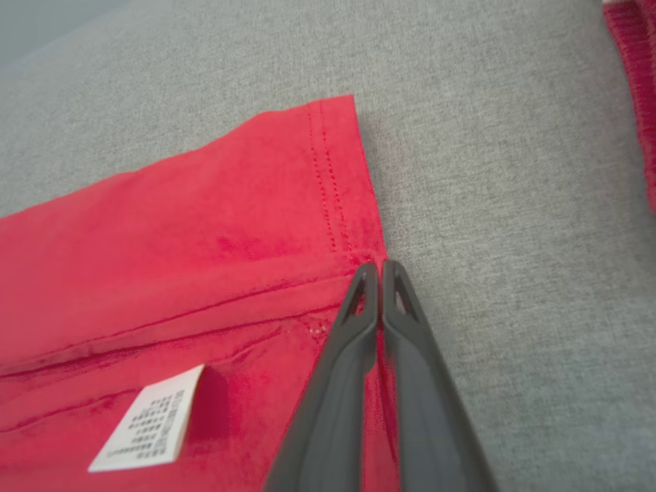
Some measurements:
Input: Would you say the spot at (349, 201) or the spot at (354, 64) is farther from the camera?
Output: The spot at (354, 64)
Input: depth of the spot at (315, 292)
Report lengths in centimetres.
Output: About 11.3 cm
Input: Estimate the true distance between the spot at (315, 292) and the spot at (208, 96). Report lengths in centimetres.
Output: About 12.9 cm
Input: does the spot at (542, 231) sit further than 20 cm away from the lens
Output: No
